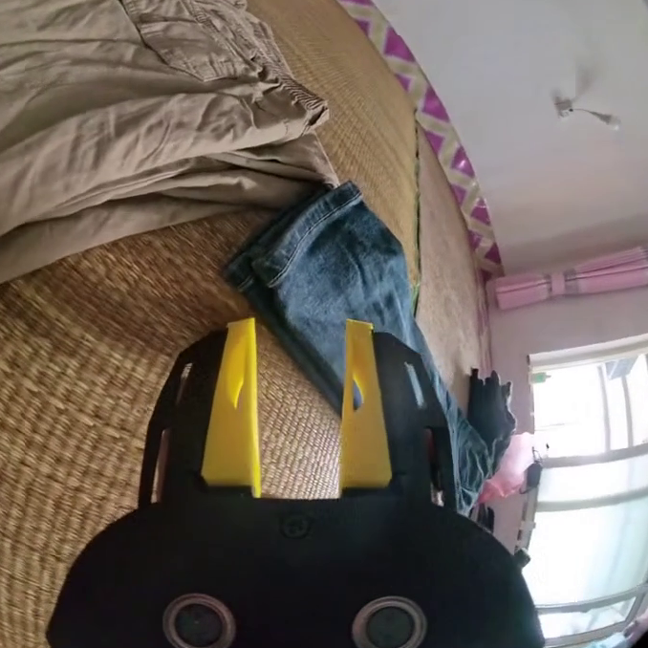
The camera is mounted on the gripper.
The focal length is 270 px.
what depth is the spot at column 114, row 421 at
The distance from the camera to the spot at column 114, row 421 is 14.6cm.
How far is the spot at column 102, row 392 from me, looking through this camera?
Judging by eye, the spot at column 102, row 392 is 14.3cm from the camera.
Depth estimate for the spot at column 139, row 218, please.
The camera sees the spot at column 139, row 218 at a depth of 17.2cm.
